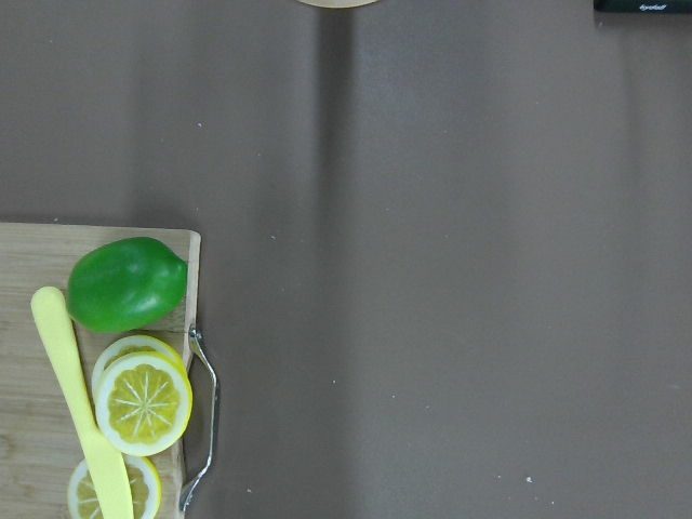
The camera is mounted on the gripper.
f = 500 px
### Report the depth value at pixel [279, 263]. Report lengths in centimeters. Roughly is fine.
approx. 33 cm

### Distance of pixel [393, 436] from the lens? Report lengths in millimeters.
approx. 318 mm

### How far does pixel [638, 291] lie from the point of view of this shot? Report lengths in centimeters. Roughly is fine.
approx. 32 cm

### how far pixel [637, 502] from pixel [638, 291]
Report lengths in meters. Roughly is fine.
approx. 0.13 m

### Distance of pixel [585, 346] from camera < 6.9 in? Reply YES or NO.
NO

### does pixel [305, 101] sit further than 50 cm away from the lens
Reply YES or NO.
NO

